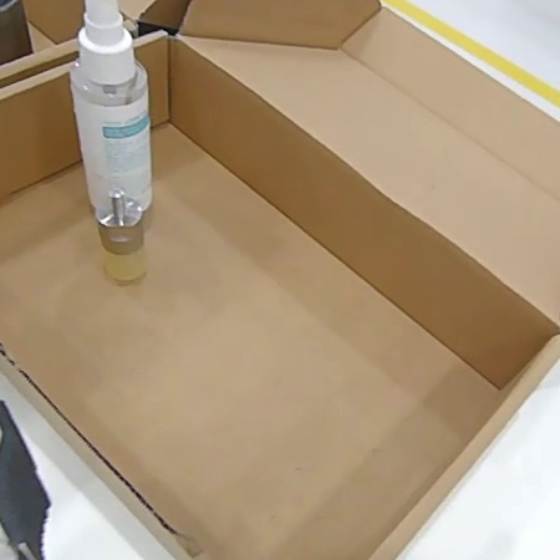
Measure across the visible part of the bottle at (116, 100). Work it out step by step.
True size ≈ 3.9 cm
Edges: (75, 106), (147, 97)
Size in the image = √((147 − 75)² + (106 − 97)²) = 73 px
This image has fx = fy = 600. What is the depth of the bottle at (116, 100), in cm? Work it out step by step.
Distance = focal length × true size / size in the image = 600 × 3.9 / 73 = 32.1 cm
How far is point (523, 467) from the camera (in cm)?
35.7
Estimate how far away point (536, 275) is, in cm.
36.0
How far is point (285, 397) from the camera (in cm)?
34.4
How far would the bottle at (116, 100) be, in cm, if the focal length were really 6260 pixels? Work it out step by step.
Distance = focal length × true size / size in the image = 6260 × 3.9 / 73 = 334.4 cm
